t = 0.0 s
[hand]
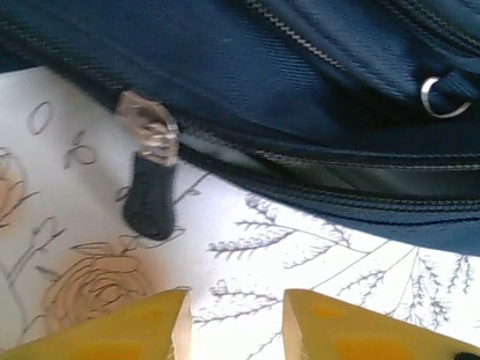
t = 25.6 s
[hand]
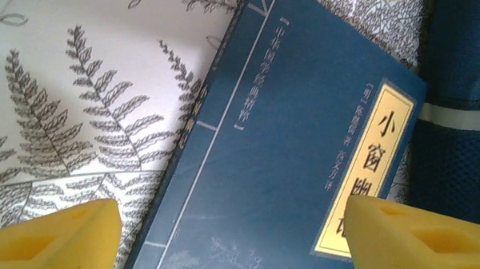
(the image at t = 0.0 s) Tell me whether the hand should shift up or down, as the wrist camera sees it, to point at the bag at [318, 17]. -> up
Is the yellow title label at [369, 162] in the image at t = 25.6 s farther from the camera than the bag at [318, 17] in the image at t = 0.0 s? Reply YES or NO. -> YES
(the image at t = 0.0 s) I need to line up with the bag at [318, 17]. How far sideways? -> 0.6 inches to the right
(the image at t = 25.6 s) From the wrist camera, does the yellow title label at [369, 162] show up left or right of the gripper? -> right
